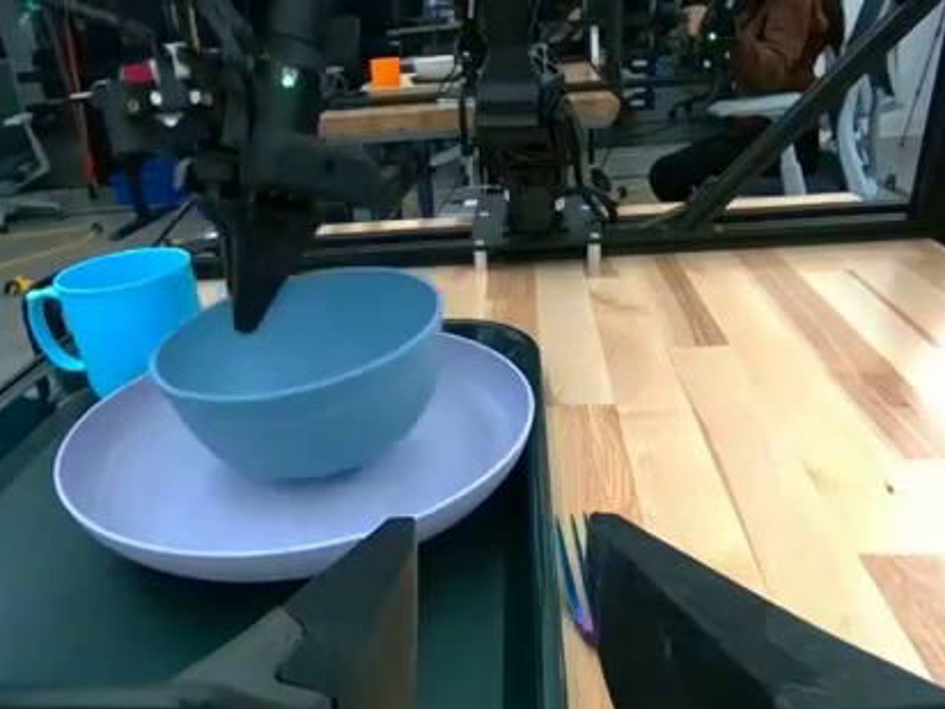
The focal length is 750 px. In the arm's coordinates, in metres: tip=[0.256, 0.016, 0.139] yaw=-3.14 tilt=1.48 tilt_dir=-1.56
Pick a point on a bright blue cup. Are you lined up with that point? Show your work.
Bright blue cup: pixel (120, 310)
Where the gripper would land if lowered vertically: below the picture
Offset right in the picture: about -0.220 m
Offset up in the picture: about 0.357 m
Picture right, in the arm's axes = (cos(yaw), sin(yaw)) = (cos(-3.14), sin(-3.14)) = (-1.000, -0.002)
Picture up, in the arm's axes = (-sin(yaw), cos(yaw)) = (0.002, -1.000)
Move = offset right * picture right + offset up * picture up = -0.220 * (-1.000, -0.002) + 0.357 * (0.002, -1.000) = (0.221, -0.357) m
Target = tip + move = (0.256, 0.016) + (0.221, -0.357) = (0.477, -0.341) m
Distance to move = sqrt(0.221^2 + (-0.357)^2) = 0.420 m
Lined up (within 0.02 m)? 0.420 >= 0.02, so no
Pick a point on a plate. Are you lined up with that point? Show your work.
Plate: pixel (141, 517)
Where the gripper would land if lowered vertically: below the picture
Offset right in the picture: about -0.178 m
Offset up in the picture: about 0.229 m
Picture right, in the arm's axes = (cos(yaw), sin(yaw)) = (cos(-3.14), sin(-3.14)) = (-1.000, -0.002)
Picture up, in the arm's axes = (-sin(yaw), cos(yaw)) = (0.002, -1.000)
Move = offset right * picture right + offset up * picture up = -0.178 * (-1.000, -0.002) + 0.229 * (0.002, -1.000) = (0.178, -0.229) m
Target = tip + move = (0.256, 0.016) + (0.178, -0.229) = (0.434, -0.213) m
Distance to move = sqrt(0.178^2 + (-0.229)^2) = 0.290 m
Lined up (within 0.02 m)? 0.290 >= 0.02, so no
